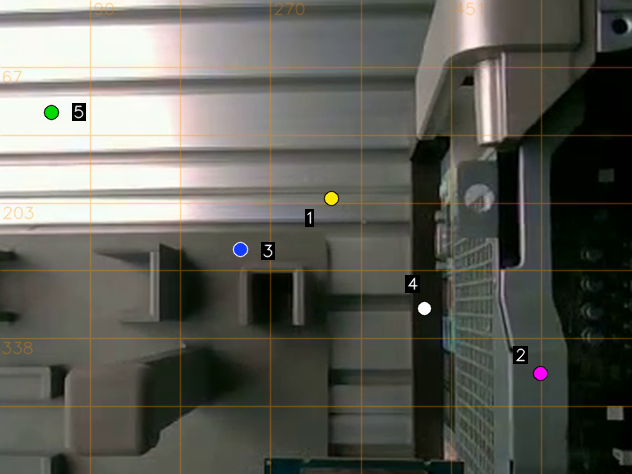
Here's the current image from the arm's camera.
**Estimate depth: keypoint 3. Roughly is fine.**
15 inches

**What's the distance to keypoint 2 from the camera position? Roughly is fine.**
8 inches

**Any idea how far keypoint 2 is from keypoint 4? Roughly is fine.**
6 inches

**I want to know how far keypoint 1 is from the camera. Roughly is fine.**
15 inches

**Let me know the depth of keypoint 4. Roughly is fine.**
14 inches

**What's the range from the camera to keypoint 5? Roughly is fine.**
15 inches

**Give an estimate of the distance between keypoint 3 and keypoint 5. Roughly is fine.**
5 inches

